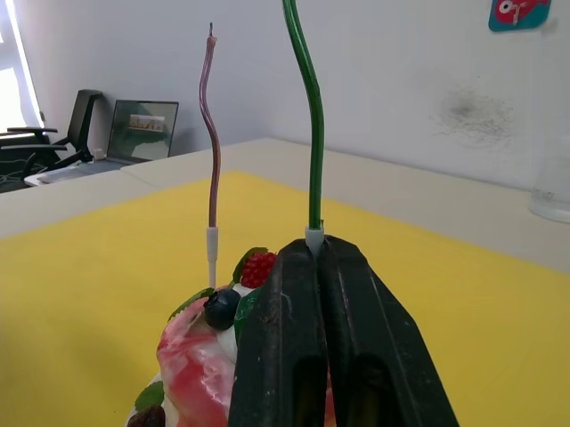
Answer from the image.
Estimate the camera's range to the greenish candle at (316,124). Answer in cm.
9.0 cm.

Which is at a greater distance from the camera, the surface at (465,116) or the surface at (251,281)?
The surface at (465,116).

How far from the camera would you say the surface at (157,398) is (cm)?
15.1 cm.

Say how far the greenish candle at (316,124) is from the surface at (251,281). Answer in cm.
7.6 cm.

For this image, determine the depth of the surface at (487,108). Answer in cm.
54.2 cm.

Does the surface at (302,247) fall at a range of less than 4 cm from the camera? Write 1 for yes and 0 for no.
0

